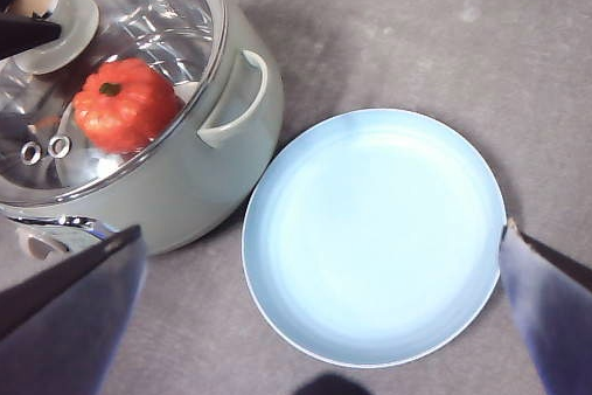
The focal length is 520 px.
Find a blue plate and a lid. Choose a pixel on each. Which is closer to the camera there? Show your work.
Blue plate: at (375, 221), depth ≈ 41.4 cm
Lid: at (32, 150), depth ≈ 36.3 cm
Comparison: 36.3 < 41.4
Answer: lid
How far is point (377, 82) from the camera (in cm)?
48.0
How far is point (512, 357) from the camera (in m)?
0.347
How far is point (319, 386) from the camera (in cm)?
37.3
